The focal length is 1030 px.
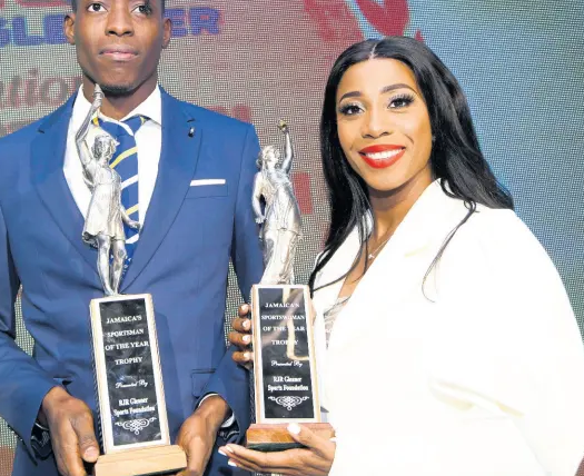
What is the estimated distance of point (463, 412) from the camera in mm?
2254

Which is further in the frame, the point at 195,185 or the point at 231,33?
the point at 231,33

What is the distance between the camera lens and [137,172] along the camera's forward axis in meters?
2.47

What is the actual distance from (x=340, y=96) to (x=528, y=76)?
1315 mm

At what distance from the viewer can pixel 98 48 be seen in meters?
2.46

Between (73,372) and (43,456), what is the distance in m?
0.20

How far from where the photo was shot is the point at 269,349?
7.43ft

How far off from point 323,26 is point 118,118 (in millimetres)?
1206

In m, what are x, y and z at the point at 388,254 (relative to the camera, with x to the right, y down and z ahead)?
(0.23, 0.04, 2.40)

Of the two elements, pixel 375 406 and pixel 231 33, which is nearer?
pixel 375 406

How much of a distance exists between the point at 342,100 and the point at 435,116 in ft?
0.77

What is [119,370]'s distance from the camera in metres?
2.18

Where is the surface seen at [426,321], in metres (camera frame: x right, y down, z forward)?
(0.30, 0.19, 2.28)

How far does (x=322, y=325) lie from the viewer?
2.48m

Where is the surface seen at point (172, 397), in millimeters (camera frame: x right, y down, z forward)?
(-276, 370, 2391)

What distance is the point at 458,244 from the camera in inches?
91.0

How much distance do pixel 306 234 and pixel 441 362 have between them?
4.55 feet

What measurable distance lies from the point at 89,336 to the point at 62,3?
5.08ft

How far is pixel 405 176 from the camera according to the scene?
96.4 inches

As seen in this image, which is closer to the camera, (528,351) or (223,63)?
(528,351)

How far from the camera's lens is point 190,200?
8.05 feet
